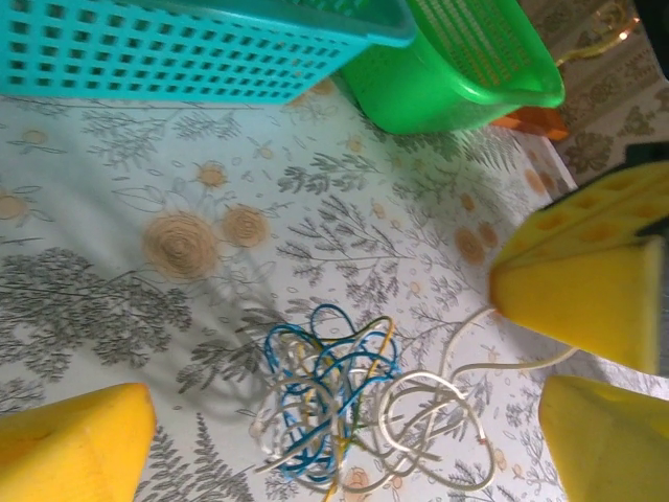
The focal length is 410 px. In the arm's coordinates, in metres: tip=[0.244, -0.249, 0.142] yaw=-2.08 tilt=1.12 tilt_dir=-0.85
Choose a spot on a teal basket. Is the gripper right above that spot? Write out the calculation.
Teal basket: pixel (252, 51)
Going straight down, the gripper lands at: (190, 454)
Gap right in the image ≈ -0.022 m, ignoring height (the point only appears right of the landing spot because of the viewpoint)
Gap up in the image ≈ 0.191 m
Image right, in the arm's axes = (cos(yaw), sin(yaw)) = (cos(-2.08), sin(-2.08)) = (-0.487, -0.873)
Image up, in the arm's axes = (-sin(yaw), cos(yaw)) = (0.873, -0.487)
Move = gap right * image right + gap up * image up = -0.022 * (-0.487, -0.873) + 0.191 * (0.873, -0.487) = (0.177, -0.074) m
Target = tip + move = (0.244, -0.249) + (0.177, -0.074) = (0.421, -0.323) m
Distance to move = sqrt(0.177^2 + (-0.074)^2) = 0.192 m
Lined up (within 0.02 m)? 0.192 >= 0.02, so no
